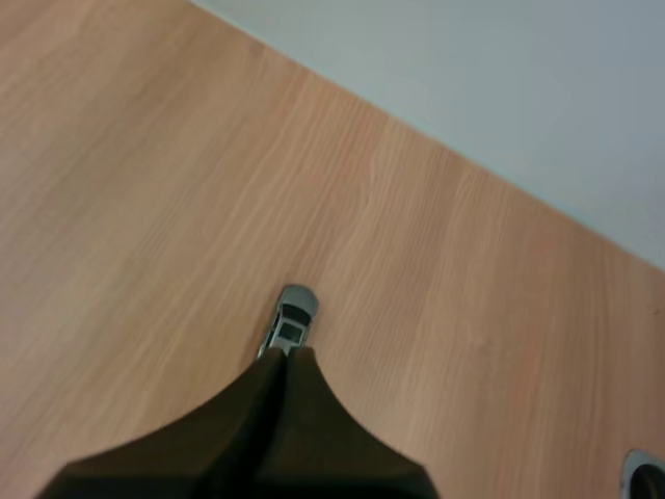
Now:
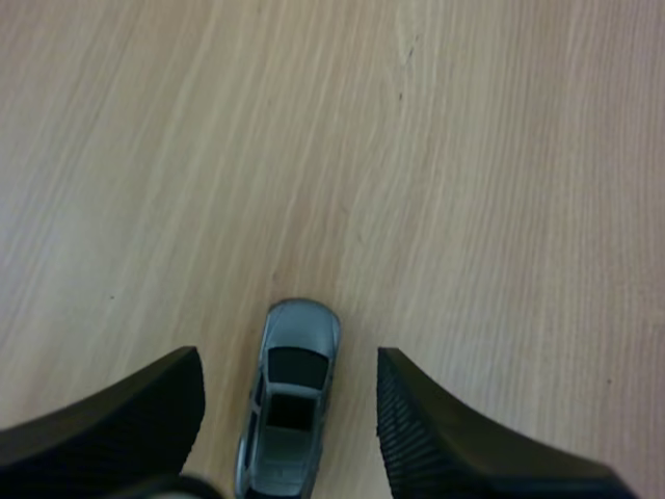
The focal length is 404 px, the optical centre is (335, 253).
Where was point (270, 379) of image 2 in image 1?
[283, 316]
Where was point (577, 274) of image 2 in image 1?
[441, 310]
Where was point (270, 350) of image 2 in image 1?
[284, 304]
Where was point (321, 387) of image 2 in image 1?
[306, 325]
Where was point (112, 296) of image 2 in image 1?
[201, 263]
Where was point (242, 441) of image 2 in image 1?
[261, 345]
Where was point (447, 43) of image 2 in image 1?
[396, 178]
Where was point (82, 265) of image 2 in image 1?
[188, 243]
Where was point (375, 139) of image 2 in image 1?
[351, 217]
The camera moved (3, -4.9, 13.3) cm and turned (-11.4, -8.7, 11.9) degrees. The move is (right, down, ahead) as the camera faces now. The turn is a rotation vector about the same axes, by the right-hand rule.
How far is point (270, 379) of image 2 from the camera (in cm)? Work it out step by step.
In image 1: (283, 316)
Lens distortion: small
With the camera's turn undone = (283, 316) rotated by (11.4, 8.7, -11.9) degrees = (350, 238)
Shift in y = 238 - 379 = -141 px
Pixels from centre = 238 - 253 = -15 px
Depth = (focal length * move down - pixels from centre * move ahead) / shift = (404 * (-4.9) - (-15) * 13.3) / (-141) = (-1979.6 - (-199.5)) / (-141) = -1780.1 / (-141) = 12.6 cm
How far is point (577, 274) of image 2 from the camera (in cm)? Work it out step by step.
In image 1: (441, 310)
Lens distortion: small
With the camera's turn undone = (441, 310) rotated by (11.4, 8.7, -11.9) degrees = (511, 200)
Shift in y = 200 - 274 = -74 px
Pixels from centre = 200 - 253 = -53 px
Depth = (focal length * move down - pixels from centre * move ahead) / shift = (404 * (-4.9) - (-53) * 13.3) / (-74) = (-1979.6 - (-704.9)) / (-74) = -1274.7 / (-74) = 17.2 cm
